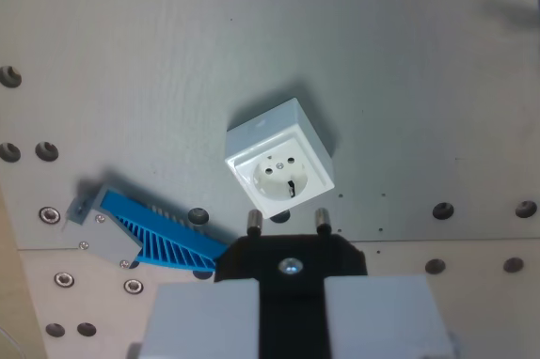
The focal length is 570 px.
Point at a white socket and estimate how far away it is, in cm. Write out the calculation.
Location: (278, 159)
Opposite edges: (256, 117), (300, 203)
Apparent size = sqrt((300 - 256)**2 + (203 - 117)**2) = 97 px
Real size ~ 7.4 cm
Depth = focal length * real size / apparent size = 570 * 7.4 / 97 = 43.5 cm
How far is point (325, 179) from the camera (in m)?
0.419
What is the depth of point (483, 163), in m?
0.469
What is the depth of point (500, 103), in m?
0.443
